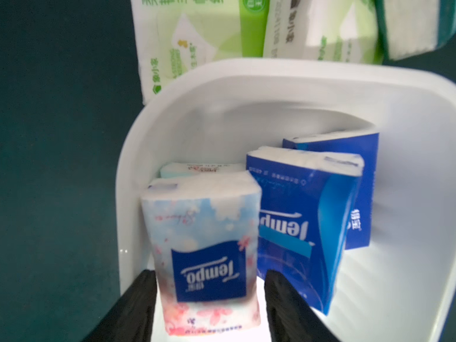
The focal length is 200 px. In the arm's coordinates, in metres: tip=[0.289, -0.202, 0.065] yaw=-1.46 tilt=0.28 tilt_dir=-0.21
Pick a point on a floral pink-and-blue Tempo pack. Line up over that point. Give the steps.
Floral pink-and-blue Tempo pack: at (200, 238)
Going straight down, the gripper lands at: (212, 283)
Error right in the picture ≈ -0.005 m
Error up in the picture ≈ 0.026 m
Picture right, in the arm's axes = (cos(yaw), sin(yaw)) = (cos(-1.46), sin(-1.46)) = (0.111, -0.994)
Picture up, in the arm's axes = (-sin(yaw), cos(yaw)) = (0.994, 0.111)
Move = error right * picture right + error up * picture up = -0.005 * (0.111, -0.994) + 0.026 * (0.994, 0.111) = (0.025, 0.008) m
New position = tip + move = (0.289, -0.202) + (0.025, 0.008) = (0.314, -0.194) m
Length of the move = sqrt(0.025^2 + 0.008^2) = 0.026 m
Lined up before moving (within 0.02 m)? 0.026 >= 0.02, so no
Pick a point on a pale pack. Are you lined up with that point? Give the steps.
Pale pack: at (200, 168)
Going straight down, the gripper lands at: (212, 283)
Error right in the picture ≈ -0.005 m
Error up in the picture ≈ 0.049 m
Picture right, in the arm's axes = (cos(yaw), sin(yaw)) = (cos(-1.46), sin(-1.46)) = (0.111, -0.994)
Picture up, in the arm's axes = (-sin(yaw), cos(yaw)) = (0.994, 0.111)
Move = error right * picture right + error up * picture up = -0.005 * (0.111, -0.994) + 0.049 * (0.994, 0.111) = (0.048, 0.010) m
New position = tip + move = (0.289, -0.202) + (0.048, 0.010) = (0.337, -0.192) m
Length of the move = sqrt(0.048^2 + 0.010^2) = 0.049 m
Lined up (within 0.02 m)? 0.049 >= 0.02, so no
